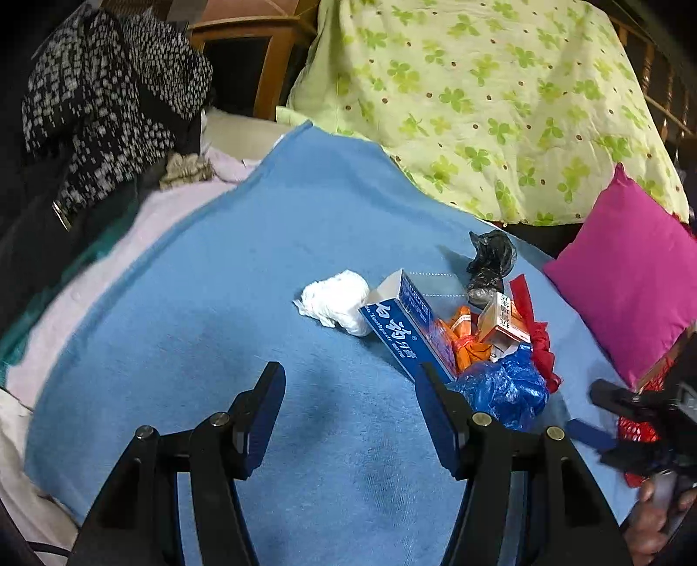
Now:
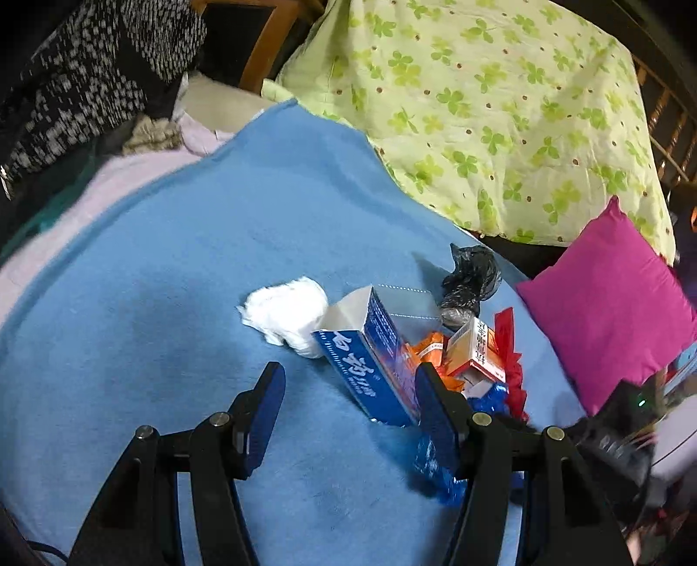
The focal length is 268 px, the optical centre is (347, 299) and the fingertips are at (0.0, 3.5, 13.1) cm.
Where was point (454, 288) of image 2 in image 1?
[477, 271]
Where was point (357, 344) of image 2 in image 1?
[395, 310]
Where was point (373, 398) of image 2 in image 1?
[414, 360]
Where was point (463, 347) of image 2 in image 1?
[489, 318]
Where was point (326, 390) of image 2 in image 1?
[374, 362]
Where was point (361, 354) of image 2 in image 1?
[399, 319]
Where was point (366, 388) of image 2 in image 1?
[407, 350]
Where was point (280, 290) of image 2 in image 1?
[328, 282]
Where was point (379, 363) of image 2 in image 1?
[415, 326]
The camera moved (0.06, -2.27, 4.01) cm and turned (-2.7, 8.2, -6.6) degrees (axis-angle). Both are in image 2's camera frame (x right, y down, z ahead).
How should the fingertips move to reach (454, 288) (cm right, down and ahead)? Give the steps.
Same point in image 1: (477, 271)
Lens distortion: too large to triangulate
Estimated depth: about 32.2 cm
Right of the camera: about 13.5 cm
Down from the camera: about -1.4 cm
From the fingertips = (right, down, depth) - fingertips = (13.5, -1.4, 32.2) - (0.0, 3.5, 13.1) = (13.5, -4.9, 19.1) cm
Between the fingers? no
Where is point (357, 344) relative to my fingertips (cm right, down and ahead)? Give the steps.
Same point in image 1: (395, 310)
Lens distortion: small
Corrected for the turn = (395, 310) rotated by (2.7, -8.2, 6.6) degrees = (355, 300)
Shift in y = 300 - 344 = -44 px
Pixels from centre = 300 - 299 = 1 px
Depth = (focal length * move down - pixels from centre * move ahead) / shift = (268 * (-2.27) - 1 * 4.01) / (-44) = (-608.36 - 4.01) / (-44) = -612.37 / (-44) = 13.9 cm
Right of the camera = (x - centre x) * depth / focal length = (357 - 347) * 13.9 / 268 = 0.5 cm
Down from the camera = (y - centre y) * depth / focal length = (344 - 299) * 13.9 / 268 = 2.3 cm
From the fingertips = (right, down, depth) - fingertips = (0.5, 2.3, 13.9) - (0.0, 3.5, 13.1) = (0.5, -1.2, 0.8) cm
Between the fingers? maybe
